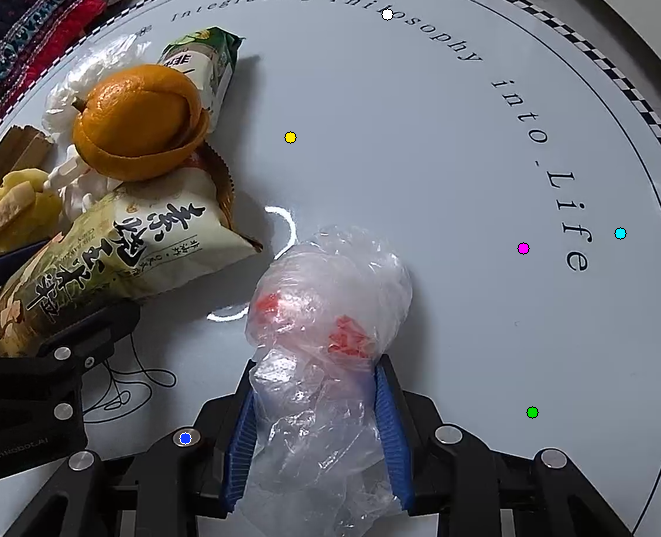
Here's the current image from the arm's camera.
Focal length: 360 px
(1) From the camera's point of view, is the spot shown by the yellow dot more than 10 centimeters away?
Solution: Yes
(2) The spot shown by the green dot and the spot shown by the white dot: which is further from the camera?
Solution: The spot shown by the white dot lies farther out.
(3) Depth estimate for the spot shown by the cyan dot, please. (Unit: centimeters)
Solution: The depth is 14.2 centimeters.
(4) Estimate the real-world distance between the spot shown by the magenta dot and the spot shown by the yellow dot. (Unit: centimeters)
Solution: It's about 13.5 centimeters.
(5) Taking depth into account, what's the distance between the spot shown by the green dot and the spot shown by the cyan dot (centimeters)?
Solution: It's about 10.5 centimeters.
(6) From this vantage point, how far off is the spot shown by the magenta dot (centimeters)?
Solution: Estimated at 14.8 centimeters.
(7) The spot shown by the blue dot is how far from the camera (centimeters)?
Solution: The depth is 7.2 centimeters.
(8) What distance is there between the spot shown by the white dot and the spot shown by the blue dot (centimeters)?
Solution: Straight line: 30.2 centimeters.
